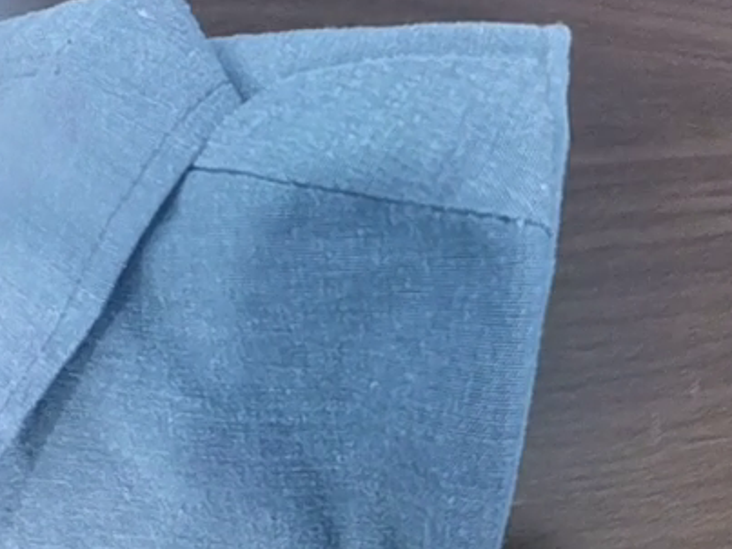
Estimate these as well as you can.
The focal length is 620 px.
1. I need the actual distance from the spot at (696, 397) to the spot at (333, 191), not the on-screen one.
Approximately 11.6 cm.
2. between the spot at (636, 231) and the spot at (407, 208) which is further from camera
The spot at (636, 231).
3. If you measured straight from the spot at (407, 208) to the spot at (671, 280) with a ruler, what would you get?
Approximately 8.4 cm.
